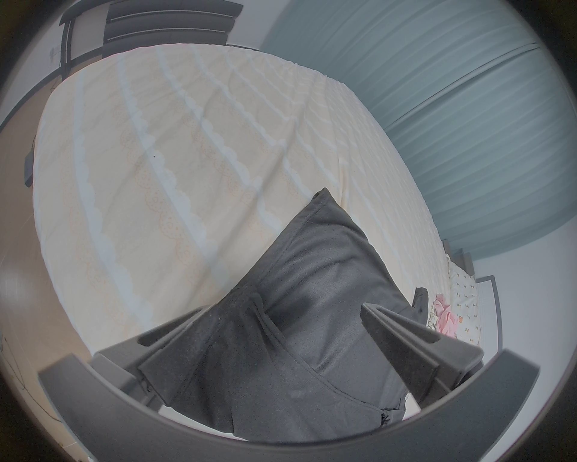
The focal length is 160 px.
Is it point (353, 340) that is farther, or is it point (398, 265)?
point (398, 265)

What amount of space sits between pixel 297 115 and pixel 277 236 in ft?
0.851

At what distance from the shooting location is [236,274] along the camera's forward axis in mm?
137

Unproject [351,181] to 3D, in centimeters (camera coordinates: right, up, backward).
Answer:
(13.4, 10.4, -30.2)

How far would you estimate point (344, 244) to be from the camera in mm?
212

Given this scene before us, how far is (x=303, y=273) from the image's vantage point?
167 mm

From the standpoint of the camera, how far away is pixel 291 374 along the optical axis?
0.118m

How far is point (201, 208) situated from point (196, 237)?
0.029m

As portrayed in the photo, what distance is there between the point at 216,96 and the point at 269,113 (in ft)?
0.314

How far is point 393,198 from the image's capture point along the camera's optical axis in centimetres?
44.0

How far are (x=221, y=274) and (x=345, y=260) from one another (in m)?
0.157

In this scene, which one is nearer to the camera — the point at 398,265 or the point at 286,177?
the point at 286,177

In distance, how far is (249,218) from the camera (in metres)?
0.161

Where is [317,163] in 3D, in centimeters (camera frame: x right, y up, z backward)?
(5.2, 11.8, -25.5)

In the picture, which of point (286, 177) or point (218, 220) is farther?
point (286, 177)

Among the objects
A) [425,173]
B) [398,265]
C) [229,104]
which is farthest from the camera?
[425,173]

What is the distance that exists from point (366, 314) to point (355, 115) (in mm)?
782

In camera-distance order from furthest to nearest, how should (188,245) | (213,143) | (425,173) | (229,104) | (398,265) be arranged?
1. (425,173)
2. (398,265)
3. (229,104)
4. (213,143)
5. (188,245)

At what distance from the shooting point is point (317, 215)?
0.667ft

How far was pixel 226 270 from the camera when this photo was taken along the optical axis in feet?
0.434

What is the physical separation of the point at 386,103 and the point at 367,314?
1.594 m

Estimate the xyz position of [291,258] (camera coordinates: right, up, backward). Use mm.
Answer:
(4, -29, -166)

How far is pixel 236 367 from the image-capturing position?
0.101 metres
